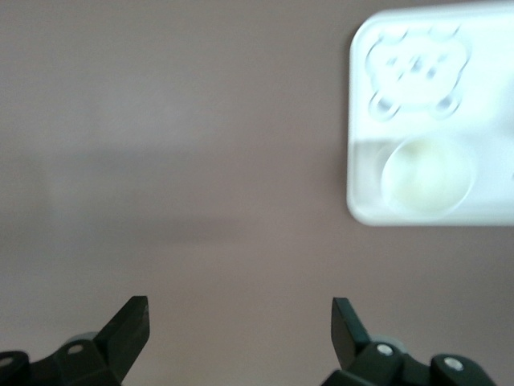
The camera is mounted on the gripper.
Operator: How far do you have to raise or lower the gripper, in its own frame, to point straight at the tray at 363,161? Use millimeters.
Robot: up 85 millimeters
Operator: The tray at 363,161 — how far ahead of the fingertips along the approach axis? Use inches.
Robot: 7.8 inches
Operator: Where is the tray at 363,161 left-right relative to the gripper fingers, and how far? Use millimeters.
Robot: right 128 millimeters
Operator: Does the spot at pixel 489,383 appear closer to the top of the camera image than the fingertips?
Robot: no
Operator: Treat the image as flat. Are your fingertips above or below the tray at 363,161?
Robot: below
